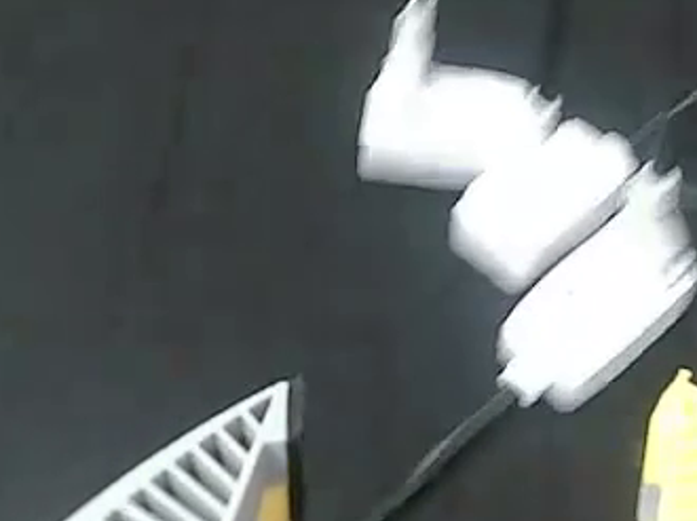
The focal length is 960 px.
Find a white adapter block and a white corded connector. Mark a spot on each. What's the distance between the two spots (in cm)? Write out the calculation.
White adapter block: at (609, 300), depth ≈ 25.2 cm
White corded connector: at (440, 121), depth ≈ 29.5 cm
Gap in the image plane ≈ 6.6 cm
Depth gap = 29.5 − 25.2 = 4.3 cm
Distance = √(gap in the image plane² + depth gap²) = √(6.6² + 4.3²) = 7.9 cm
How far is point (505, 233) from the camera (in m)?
0.273
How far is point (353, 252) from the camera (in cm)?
28.6
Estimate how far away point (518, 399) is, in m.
0.256
